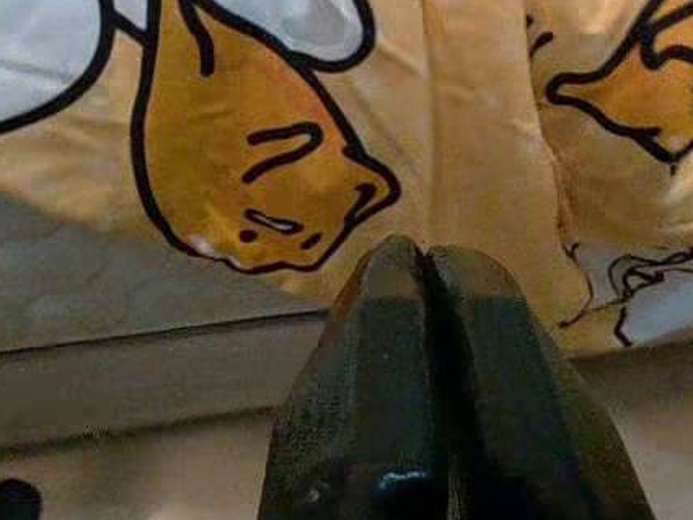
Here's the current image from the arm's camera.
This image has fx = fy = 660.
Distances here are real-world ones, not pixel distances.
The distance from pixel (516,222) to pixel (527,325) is 26.8 cm.
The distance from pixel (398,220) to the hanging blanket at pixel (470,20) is 10.6 cm.
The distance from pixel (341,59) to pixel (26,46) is 12.0 cm.
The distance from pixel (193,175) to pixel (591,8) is 18.3 cm.
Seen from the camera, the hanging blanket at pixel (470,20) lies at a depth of 25.9 cm.
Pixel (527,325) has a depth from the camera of 7.5 cm.
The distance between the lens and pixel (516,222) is 33.3 cm.
